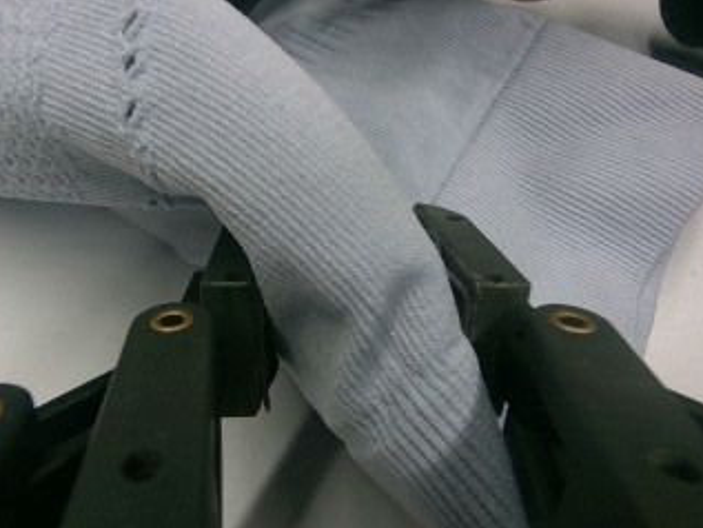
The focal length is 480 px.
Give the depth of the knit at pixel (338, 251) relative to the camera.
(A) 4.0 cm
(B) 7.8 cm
B
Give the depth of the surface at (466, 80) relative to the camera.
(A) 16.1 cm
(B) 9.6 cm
A
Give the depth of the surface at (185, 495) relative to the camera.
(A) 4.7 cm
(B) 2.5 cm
A
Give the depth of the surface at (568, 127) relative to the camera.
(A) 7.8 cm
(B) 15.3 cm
B
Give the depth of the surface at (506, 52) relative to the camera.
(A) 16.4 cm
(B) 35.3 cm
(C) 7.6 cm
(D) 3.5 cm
A
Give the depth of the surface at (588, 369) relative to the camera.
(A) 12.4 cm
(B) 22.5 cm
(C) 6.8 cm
C
